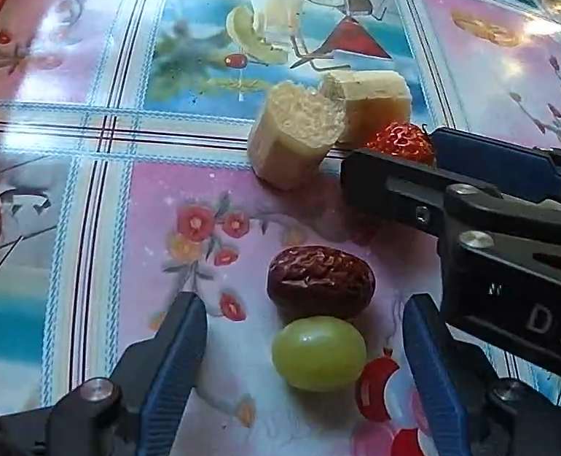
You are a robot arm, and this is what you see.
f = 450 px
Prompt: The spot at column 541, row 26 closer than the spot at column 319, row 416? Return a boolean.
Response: False

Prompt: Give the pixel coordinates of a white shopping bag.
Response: No white shopping bag in view.

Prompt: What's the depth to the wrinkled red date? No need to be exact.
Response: ~12 centimeters.

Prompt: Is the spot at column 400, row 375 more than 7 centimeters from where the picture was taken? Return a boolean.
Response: True

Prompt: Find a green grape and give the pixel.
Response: column 319, row 354

